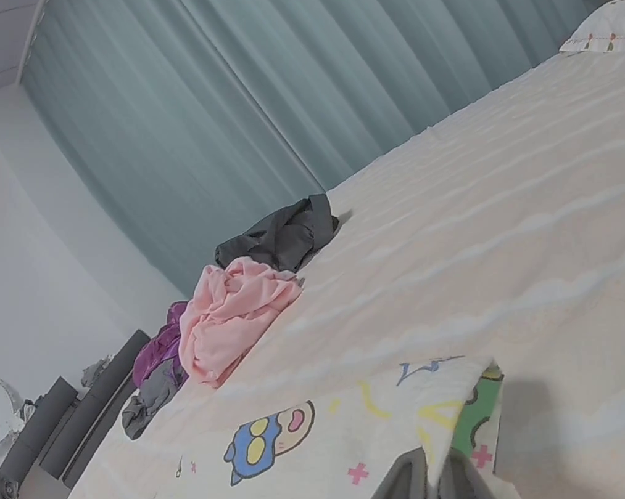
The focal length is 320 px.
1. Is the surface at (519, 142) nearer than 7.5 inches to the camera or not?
No
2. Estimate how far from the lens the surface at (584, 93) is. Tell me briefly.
12.8 inches or so.
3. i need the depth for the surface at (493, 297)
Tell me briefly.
That's 6.4 inches.
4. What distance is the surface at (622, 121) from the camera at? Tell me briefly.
I'd estimate 7.8 inches.
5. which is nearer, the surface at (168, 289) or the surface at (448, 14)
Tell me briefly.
Looks like the surface at (448, 14).
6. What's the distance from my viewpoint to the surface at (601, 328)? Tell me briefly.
I'd say 3.7 inches.
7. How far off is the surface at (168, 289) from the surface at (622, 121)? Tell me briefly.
Around 112.9 inches.
